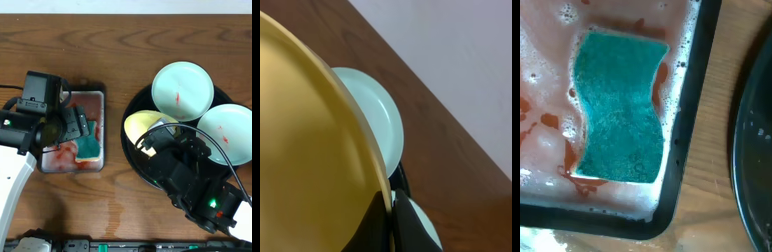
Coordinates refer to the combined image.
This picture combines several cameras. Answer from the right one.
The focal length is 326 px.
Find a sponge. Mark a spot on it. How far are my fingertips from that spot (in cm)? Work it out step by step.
Where the fingertips would meet: pixel (632, 225), depth ~ 9.5 cm
Sponge: pixel (622, 108), depth ~ 27.1 cm
Ahead = object depth - fingertip depth = 27.1 - 9.5 = 17.6 cm
Right of the fingertips ~ -1.0 cm
Down from the fingertips ~ -3.5 cm
Total distance = sqrt(ahead**2 + right**2 + down**2) = sqrt(17.6**2 + (-1.0)**2 + (-3.5)**2) = 18.0 cm
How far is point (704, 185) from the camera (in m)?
0.304
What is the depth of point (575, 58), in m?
0.262
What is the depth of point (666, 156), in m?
0.283
